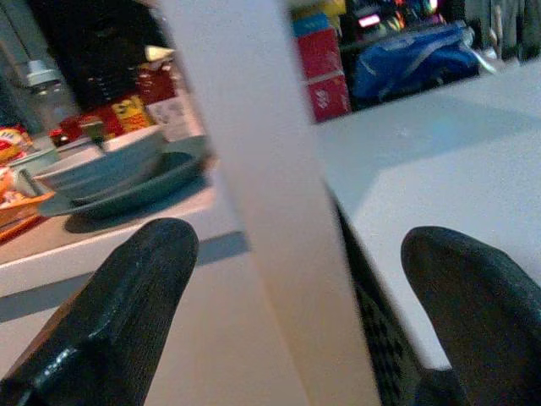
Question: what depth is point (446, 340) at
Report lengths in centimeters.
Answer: 8.4 cm.

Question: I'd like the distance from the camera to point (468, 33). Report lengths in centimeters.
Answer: 86.7 cm.

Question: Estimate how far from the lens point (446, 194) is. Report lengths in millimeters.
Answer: 374 mm.

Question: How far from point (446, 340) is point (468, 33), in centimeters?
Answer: 101.2 cm.

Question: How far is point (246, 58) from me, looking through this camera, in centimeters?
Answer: 27.7 cm.

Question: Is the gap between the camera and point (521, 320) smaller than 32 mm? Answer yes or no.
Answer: No.

